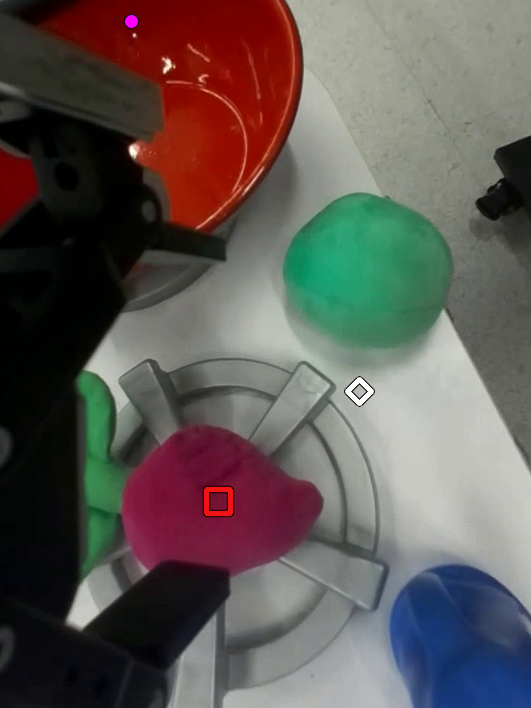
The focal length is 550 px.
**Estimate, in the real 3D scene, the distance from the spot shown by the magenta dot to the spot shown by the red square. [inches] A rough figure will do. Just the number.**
9

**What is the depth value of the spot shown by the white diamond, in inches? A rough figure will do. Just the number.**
10

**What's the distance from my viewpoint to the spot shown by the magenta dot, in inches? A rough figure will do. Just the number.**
10

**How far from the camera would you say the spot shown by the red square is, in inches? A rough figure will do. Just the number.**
8

